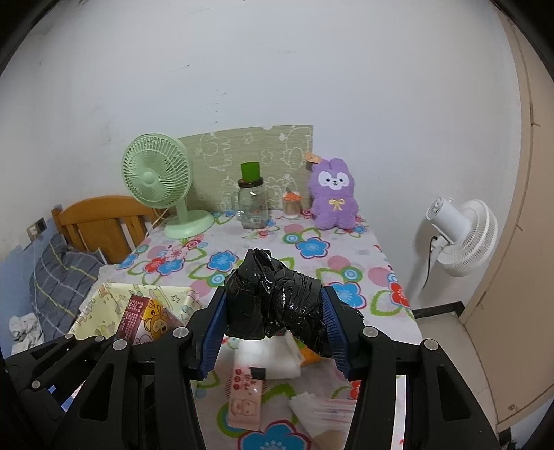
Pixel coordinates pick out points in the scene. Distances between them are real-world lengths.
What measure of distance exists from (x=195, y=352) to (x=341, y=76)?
0.72 metres

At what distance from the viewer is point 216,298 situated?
0.10m

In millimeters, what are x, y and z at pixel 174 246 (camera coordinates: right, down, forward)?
(-290, 26, 568)

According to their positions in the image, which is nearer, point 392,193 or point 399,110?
point 399,110

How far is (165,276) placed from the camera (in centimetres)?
45.2

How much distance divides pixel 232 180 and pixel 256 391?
0.63 metres

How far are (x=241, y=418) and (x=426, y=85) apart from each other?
961 mm

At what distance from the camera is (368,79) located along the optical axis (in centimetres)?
48.0

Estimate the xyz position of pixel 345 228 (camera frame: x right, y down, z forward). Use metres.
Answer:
(0.198, -0.025, 0.577)

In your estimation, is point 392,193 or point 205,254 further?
point 392,193

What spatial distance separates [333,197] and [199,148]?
0.46m

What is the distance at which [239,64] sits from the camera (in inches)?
19.23

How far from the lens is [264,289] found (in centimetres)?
9.8

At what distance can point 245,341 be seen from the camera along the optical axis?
282 millimetres

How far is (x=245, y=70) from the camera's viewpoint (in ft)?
1.64

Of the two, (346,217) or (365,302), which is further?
(346,217)

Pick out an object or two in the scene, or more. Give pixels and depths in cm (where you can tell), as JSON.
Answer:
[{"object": "white fan", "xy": [460, 235]}, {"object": "pink printed pack", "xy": [244, 398], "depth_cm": 20.8}, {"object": "white tissue pack", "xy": [270, 357], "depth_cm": 25.6}, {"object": "flowered tablecloth", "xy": [311, 249], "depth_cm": 51.1}, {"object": "box", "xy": [100, 301], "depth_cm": 26.1}, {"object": "orange pack", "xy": [310, 357], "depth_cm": 23.5}]

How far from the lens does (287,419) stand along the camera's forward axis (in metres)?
0.19
